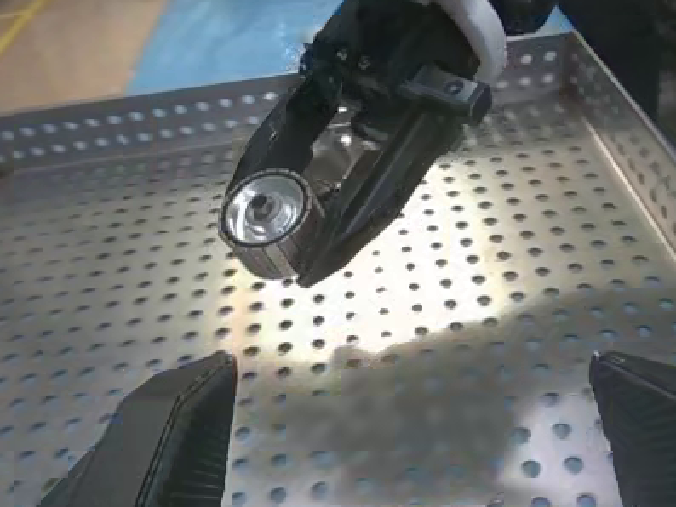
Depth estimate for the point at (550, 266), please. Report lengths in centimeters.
30.5 cm
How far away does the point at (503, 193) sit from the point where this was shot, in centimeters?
35.7 cm
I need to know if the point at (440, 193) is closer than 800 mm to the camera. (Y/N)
Y
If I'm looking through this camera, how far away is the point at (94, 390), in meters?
0.285 m
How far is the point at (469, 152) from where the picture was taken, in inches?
15.5 in
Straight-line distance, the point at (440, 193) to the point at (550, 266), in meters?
0.084 m
